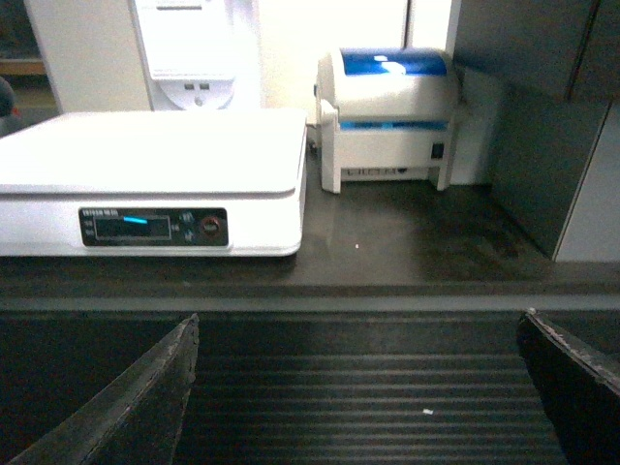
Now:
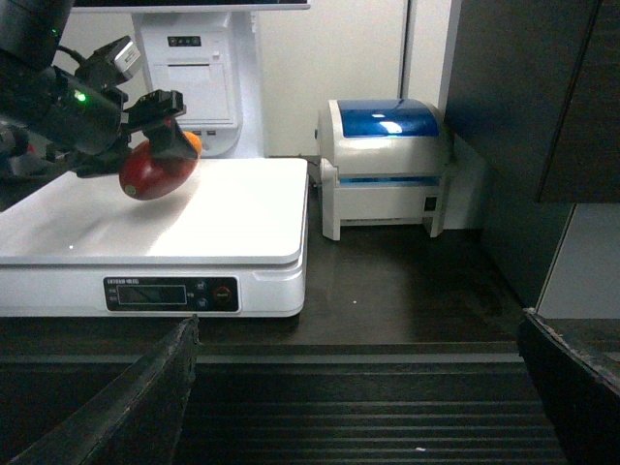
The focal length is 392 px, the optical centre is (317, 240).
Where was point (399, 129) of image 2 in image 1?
[404, 69]
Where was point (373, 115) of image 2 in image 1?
[376, 58]
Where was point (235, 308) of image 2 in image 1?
[225, 243]
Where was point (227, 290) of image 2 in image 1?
[215, 222]
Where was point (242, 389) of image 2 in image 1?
[233, 339]
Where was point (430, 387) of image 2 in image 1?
[440, 337]
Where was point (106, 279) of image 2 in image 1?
[81, 210]
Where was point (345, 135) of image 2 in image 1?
[346, 72]
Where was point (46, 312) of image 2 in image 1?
[15, 250]
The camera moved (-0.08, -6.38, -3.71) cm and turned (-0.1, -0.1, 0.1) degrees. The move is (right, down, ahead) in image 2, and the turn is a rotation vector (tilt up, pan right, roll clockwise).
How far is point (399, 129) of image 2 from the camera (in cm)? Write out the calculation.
In image 1: (404, 69)
Lens distortion: small
Without the rotation = (404, 69) rotated by (0.1, 0.1, -0.1) degrees = (404, 68)
Parallax in y = 68 - 129 = -61 px
Pixels from centre = 68 - 240 = -172 px
Depth = (focal length × move down - pixels from centre × move ahead) / parallax = (392 × (-6.38) - (-172) × (-3.71)) / (-61) = (-2500.96 - 638.12) / (-61) = -3139.08 / (-61) = 51.5 cm
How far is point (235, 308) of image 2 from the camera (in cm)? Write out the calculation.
In image 1: (225, 243)
Lens distortion: small
Without the rotation = (225, 243) rotated by (0.1, 0.1, -0.1) degrees = (226, 242)
Parallax in y = 242 - 308 = -66 px
Pixels from centre = 242 - 240 = 2 px
Depth = (focal length × move down - pixels from centre × move ahead) / parallax = (392 × (-6.38) - 2 × (-3.71)) / (-66) = (-2500.96 - (-7.42)) / (-66) = -2493.54 / (-66) = 37.8 cm
